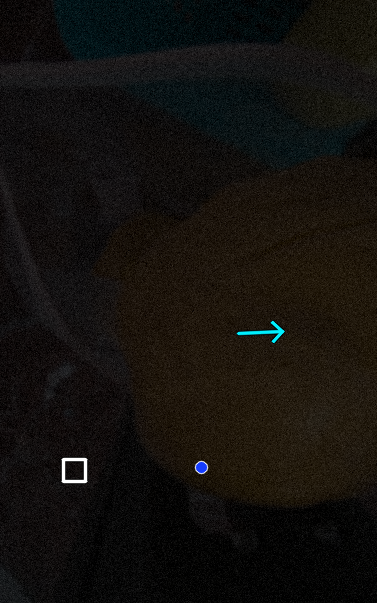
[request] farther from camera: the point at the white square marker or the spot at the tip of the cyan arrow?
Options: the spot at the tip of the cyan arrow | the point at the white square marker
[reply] the point at the white square marker
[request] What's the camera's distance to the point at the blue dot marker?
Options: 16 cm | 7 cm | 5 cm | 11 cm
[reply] 7 cm
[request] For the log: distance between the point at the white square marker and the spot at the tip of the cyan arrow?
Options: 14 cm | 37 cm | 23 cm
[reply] 37 cm
